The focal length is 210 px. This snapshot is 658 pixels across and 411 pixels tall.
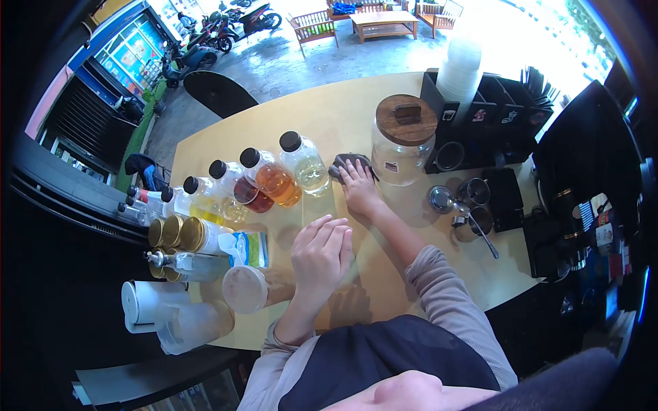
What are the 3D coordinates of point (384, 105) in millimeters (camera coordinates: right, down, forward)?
(105, -216, 381)

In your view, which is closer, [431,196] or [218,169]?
[218,169]

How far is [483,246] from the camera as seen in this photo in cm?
44.9

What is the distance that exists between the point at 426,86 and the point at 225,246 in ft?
2.06

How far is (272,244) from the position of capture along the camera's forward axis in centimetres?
56.1

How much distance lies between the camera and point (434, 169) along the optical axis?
1.663 ft

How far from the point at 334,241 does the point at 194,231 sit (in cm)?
36.1

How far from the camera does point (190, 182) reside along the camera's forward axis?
1.281 ft

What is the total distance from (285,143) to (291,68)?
3143 millimetres

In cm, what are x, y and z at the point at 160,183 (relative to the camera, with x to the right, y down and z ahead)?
(-196.1, -32.1, 177.9)

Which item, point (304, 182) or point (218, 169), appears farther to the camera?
point (304, 182)

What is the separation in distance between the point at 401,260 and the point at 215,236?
454mm

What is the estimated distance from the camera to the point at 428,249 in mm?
400

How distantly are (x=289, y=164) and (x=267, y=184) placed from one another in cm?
9.2

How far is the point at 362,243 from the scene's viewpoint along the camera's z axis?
52.4 cm

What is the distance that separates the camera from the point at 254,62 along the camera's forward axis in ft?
9.88

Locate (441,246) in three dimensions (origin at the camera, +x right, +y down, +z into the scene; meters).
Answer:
(0.284, 0.090, 0.496)

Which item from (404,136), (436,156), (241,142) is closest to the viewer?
(404,136)

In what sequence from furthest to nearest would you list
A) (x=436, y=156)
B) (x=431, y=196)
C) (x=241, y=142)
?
(x=241, y=142)
(x=431, y=196)
(x=436, y=156)

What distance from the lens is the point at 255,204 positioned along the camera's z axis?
1.798 feet

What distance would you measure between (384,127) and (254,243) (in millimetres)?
417

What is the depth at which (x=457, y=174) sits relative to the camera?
21.06 inches

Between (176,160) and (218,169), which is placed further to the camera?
(176,160)
